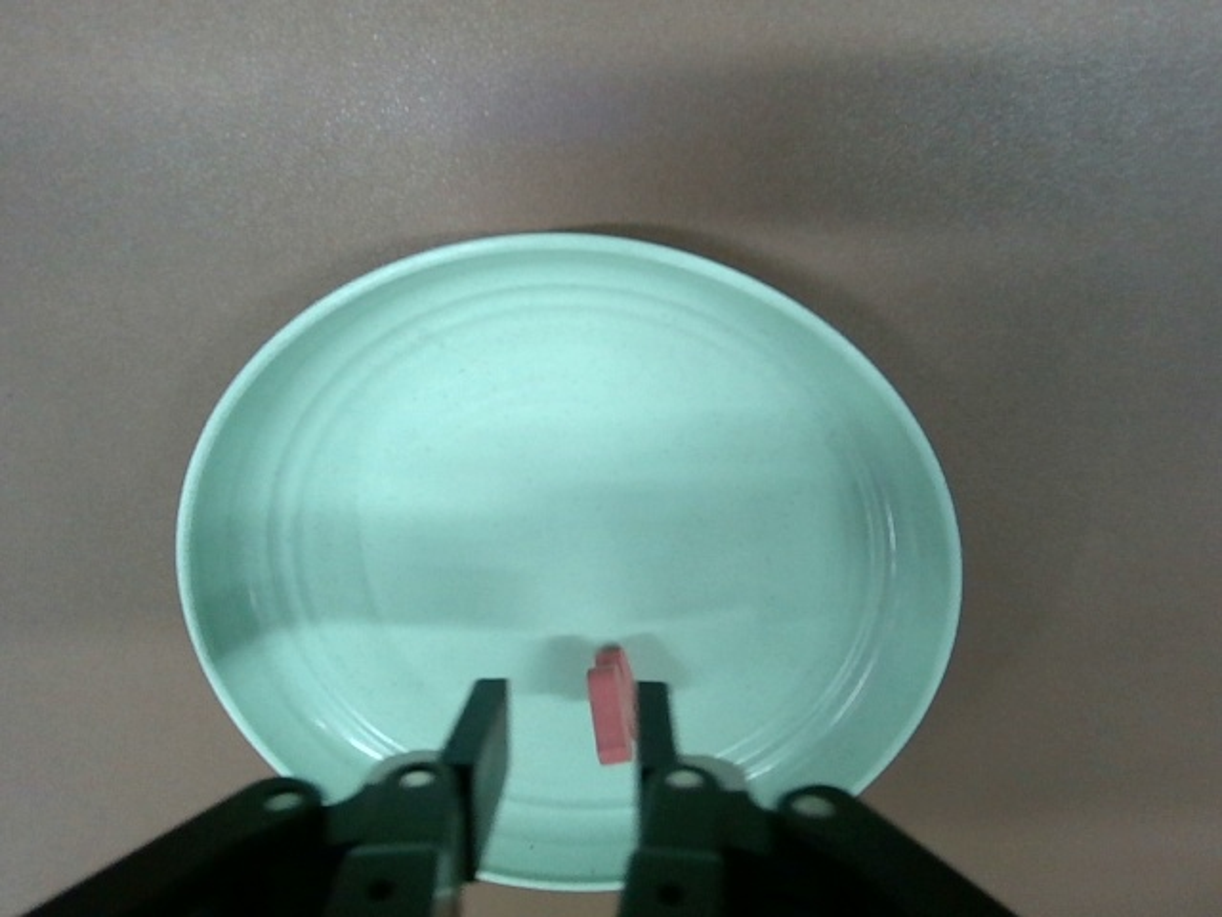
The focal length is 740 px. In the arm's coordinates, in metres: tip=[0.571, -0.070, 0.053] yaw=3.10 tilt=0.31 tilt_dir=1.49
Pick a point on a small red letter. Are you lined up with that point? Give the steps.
Small red letter: pixel (611, 703)
Where the gripper would land: (582, 608)
Offset right in the picture: about 0.009 m
Offset up in the picture: about -0.016 m
Picture right, in the arm's axes = (cos(yaw), sin(yaw)) = (cos(3.10), sin(3.10)) = (-0.999, 0.042)
Picture up, in the arm's axes = (-sin(yaw), cos(yaw)) = (-0.042, -0.999)
Move = offset right * picture right + offset up * picture up = 0.009 * (-0.999, 0.042) + (-0.016) * (-0.042, -0.999) = (-0.008, 0.016) m
Goal = tip + move = (0.571, -0.070) + (-0.008, 0.016) = (0.563, -0.054) m
Length of the move = sqrt((-0.008)^2 + 0.016^2) = 0.018 m
Lined up (within 0.02 m)? 0.018 < 0.02, so yes
